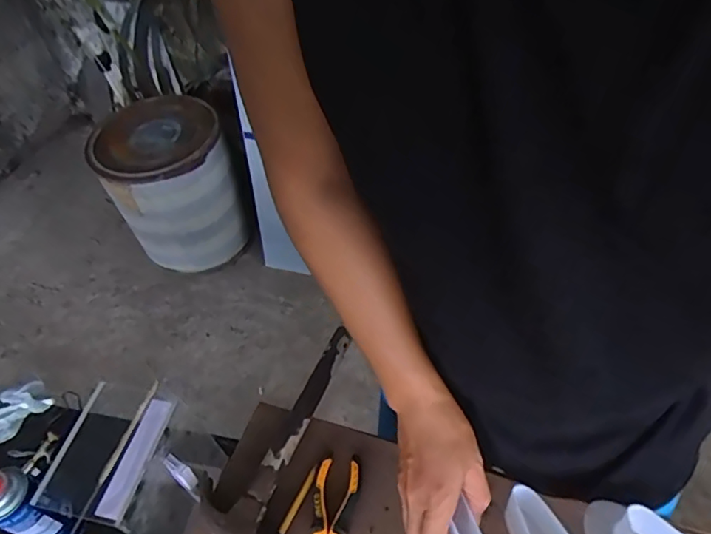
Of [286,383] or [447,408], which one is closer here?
[447,408]

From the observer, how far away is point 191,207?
166.8cm

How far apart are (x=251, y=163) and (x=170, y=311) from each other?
0.559m

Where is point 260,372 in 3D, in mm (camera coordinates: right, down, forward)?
(-281, 312, 1579)

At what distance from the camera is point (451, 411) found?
0.497 metres

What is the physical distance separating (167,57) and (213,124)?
2.247ft

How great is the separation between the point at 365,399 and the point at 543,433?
1.053 meters

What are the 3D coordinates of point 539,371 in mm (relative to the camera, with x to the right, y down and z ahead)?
(132, 75, 378)

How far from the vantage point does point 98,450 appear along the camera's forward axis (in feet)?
2.829

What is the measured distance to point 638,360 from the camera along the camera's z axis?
12.52 inches

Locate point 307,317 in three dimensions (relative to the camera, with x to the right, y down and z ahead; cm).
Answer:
(-15.3, 16.1, 169.1)

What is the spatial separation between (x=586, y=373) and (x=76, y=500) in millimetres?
815

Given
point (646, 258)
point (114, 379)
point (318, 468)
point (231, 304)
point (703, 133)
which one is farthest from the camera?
point (231, 304)

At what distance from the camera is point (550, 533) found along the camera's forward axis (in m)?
0.484

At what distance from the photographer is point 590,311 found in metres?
0.309

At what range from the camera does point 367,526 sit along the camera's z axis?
58.1 centimetres

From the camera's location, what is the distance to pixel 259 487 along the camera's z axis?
59.5cm

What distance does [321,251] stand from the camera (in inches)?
18.54

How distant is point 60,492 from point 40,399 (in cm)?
18.5

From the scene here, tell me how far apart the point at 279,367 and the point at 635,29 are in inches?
57.98

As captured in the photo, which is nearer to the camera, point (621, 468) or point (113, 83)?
point (621, 468)

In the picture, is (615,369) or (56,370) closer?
(615,369)

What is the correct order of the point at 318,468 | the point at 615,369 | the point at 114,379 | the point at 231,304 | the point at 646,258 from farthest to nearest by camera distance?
the point at 231,304 → the point at 114,379 → the point at 318,468 → the point at 615,369 → the point at 646,258
